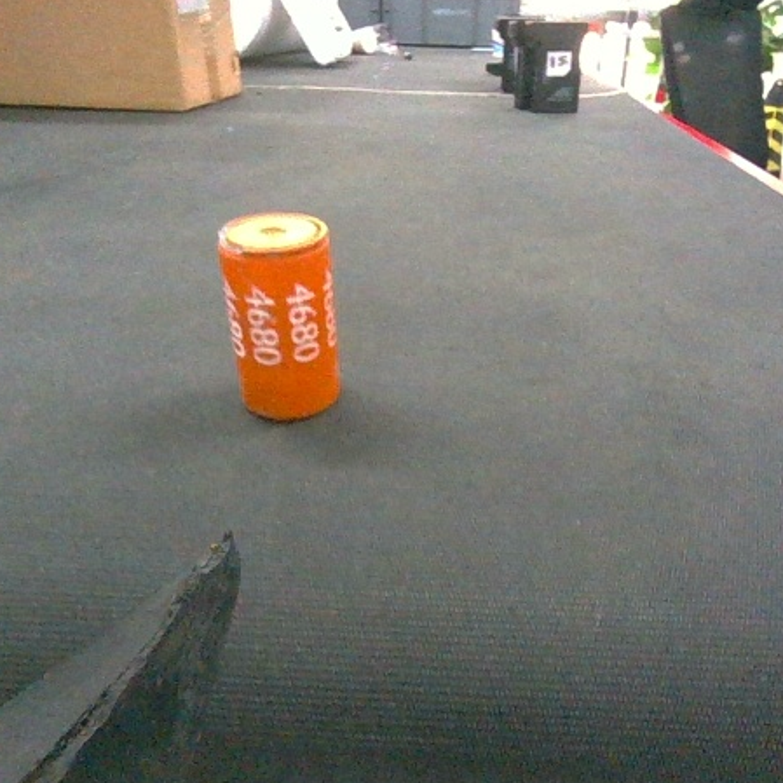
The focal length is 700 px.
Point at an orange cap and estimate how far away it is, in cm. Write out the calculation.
Location: (279, 320)
Edges: (271, 214), (287, 419)
Apparent size = √((287 - 271)² + (419 - 214)²) = 206 px
Real size ≈ 9.1 cm
Distance from the camera = focal length · real size / apparent size = 700 · 9.1 / 206 = 30.9 cm
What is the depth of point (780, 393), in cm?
35.5
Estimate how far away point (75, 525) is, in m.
0.258
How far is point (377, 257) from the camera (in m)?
0.522
